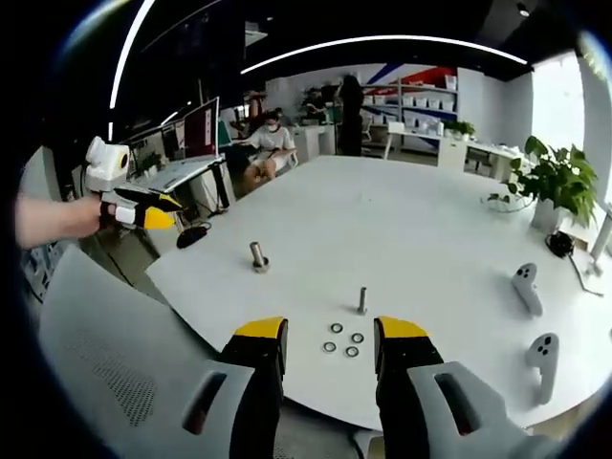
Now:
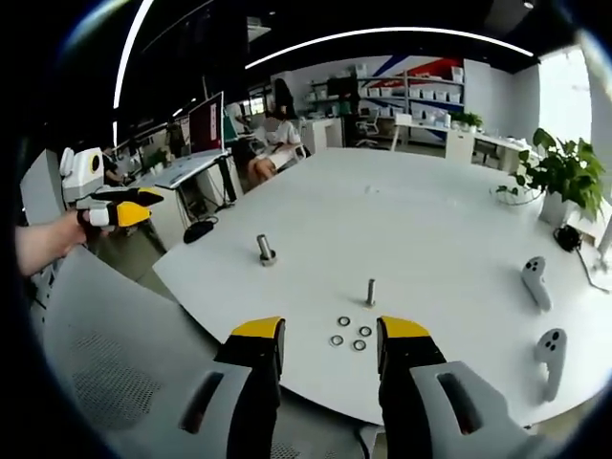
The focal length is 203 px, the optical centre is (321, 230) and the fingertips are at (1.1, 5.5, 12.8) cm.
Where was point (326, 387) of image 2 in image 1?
[321, 393]
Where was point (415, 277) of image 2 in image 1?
[406, 284]
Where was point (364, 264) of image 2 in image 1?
[356, 272]
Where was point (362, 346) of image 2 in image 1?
[354, 352]
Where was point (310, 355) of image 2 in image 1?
[303, 361]
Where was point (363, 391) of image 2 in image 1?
[358, 396]
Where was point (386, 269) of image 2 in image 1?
[378, 276]
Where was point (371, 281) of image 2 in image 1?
[363, 289]
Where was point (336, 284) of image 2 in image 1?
[328, 291]
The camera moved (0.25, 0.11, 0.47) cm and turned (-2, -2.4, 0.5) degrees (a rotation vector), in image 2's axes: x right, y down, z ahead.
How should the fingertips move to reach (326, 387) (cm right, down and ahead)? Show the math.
Same point in image 1: (321, 393)
Lens distortion: too large to triangulate
Estimated depth ~ 20.2 cm
Right of the camera ~ 0.6 cm
Down from the camera ~ 20.1 cm
From the fingertips = (right, down, depth) - fingertips = (0.6, 20.1, 20.2) - (1.1, 5.5, 12.8) = (-0.5, 14.6, 7.4) cm
Is that point where the fingertips would close? no
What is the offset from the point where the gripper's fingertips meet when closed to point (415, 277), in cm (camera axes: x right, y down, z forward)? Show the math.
Same point in image 1: (406, 284)
Lens distortion: small
Corrected for the turn = (406, 284) rotated by (2, 2.4, -0.5) degrees = (416, 277)
Shift in x = 416 - 415 = 1 px, too small to triangulate
Estimated depth ~ 33.5 cm
Right of the camera ~ 17.1 cm
Down from the camera ~ 8.6 cm
From the fingertips = (right, down, depth) - fingertips = (17.1, 8.6, 33.5) - (1.1, 5.5, 12.8) = (16.0, 3.1, 20.7) cm
Is that point where the fingertips would close? no
